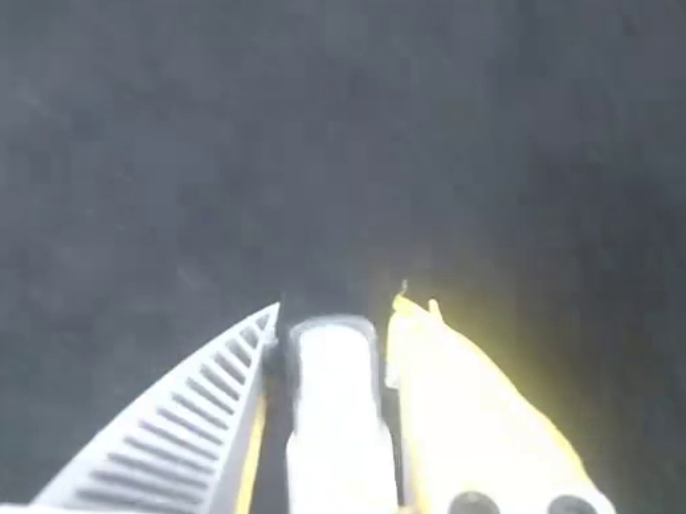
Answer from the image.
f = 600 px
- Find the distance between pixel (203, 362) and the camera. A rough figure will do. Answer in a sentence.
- It's about 109 mm away.
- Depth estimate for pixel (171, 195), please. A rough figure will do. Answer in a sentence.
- It's about 143 mm away.
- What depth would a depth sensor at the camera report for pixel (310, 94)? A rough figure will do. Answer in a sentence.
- I'd estimate 142 mm.
